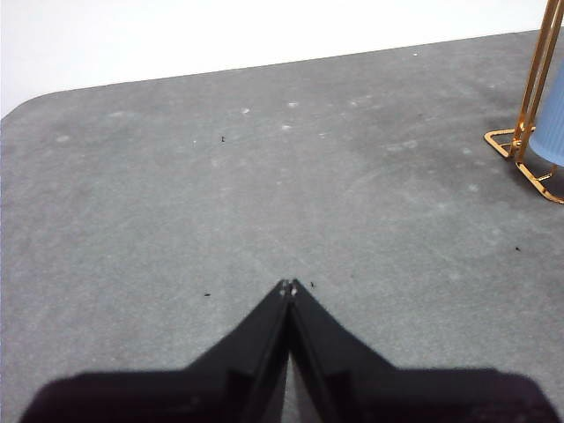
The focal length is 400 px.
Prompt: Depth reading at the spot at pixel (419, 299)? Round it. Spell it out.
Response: Twenty-five centimetres

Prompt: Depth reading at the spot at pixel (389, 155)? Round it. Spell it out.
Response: Forty centimetres

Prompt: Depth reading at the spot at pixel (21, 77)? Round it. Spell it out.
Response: Sixty-eight centimetres

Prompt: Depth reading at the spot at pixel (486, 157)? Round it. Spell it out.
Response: Thirty-eight centimetres

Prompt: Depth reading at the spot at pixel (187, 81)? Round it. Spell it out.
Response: Sixty-six centimetres

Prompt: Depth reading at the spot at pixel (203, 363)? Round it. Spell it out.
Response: Eight centimetres

